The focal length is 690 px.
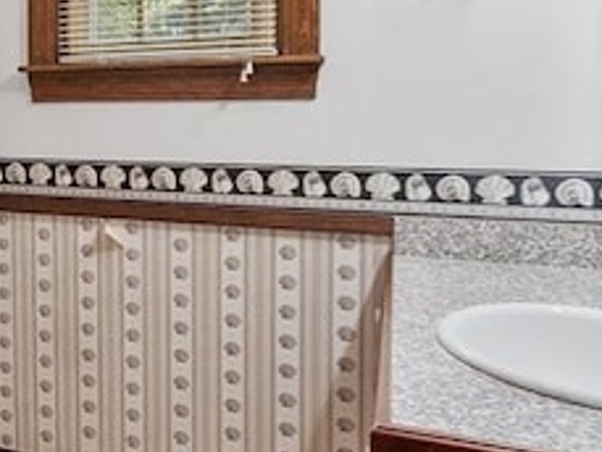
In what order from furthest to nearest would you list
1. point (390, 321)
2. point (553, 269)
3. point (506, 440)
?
point (553, 269)
point (390, 321)
point (506, 440)

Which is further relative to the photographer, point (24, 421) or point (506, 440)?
point (24, 421)

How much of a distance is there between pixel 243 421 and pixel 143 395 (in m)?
0.31

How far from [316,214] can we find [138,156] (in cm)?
56

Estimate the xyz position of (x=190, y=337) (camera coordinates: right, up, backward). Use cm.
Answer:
(-35, -33, -213)

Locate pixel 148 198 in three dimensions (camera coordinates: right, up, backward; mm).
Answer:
(-473, 82, -2102)

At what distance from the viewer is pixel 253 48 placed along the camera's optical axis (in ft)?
6.53

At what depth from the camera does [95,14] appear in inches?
80.5

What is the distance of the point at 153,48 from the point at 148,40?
0.10 feet

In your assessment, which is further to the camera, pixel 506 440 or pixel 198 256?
pixel 198 256

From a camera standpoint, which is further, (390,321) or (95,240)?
(95,240)

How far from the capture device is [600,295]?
1.69 meters

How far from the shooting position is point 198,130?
2055 mm

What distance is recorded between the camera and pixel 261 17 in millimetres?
1981

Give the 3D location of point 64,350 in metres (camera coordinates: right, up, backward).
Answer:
(-0.77, -0.41, -2.20)

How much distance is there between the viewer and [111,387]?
220 centimetres

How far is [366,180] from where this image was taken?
2015 millimetres

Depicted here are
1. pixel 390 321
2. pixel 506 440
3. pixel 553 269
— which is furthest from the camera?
pixel 553 269

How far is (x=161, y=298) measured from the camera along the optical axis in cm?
212

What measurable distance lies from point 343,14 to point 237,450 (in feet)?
4.24

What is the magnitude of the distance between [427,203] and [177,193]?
68 cm

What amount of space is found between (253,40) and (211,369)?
3.21 feet

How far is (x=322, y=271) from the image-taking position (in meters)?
2.04
